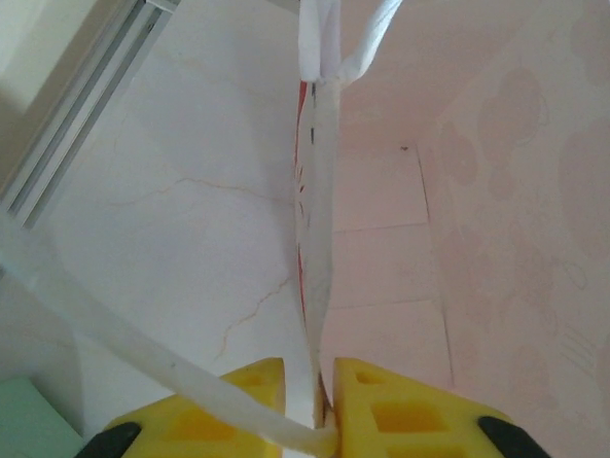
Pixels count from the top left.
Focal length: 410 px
- Check which of the surface at (119, 15) and the surface at (129, 263) is farther from the camera.
= surface at (119, 15)
- If I'm looking through this camera, how far away is the surface at (570, 113)? (in cm) Number only.
= 19.0
- What's the depth to the surface at (267, 378)? (in cm) Number only.
= 8.0
- Give an estimate of the distance between the surface at (570, 113) and the surface at (0, 172). (in cm) Number only.
= 41.8
- Say the depth of the surface at (0, 172). (in cm) Number only.
= 34.4
